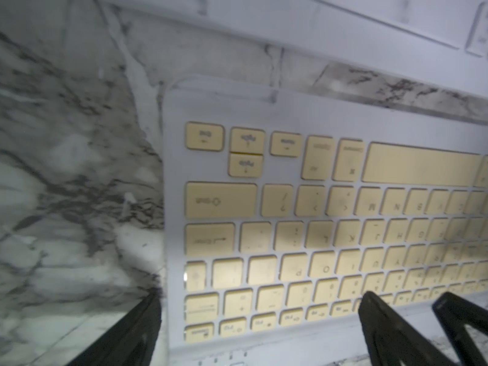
Question: What's the lateral misalignment of the pale yellow keypad at [351, 149] relative to the jaws in cm? Digits only. Positive means right.
Answer: +4.3

Question: How much reach is still needed along the approach axis to get level with the pale yellow keypad at [351, 149] in cm? Digits only.
Answer: 2.8

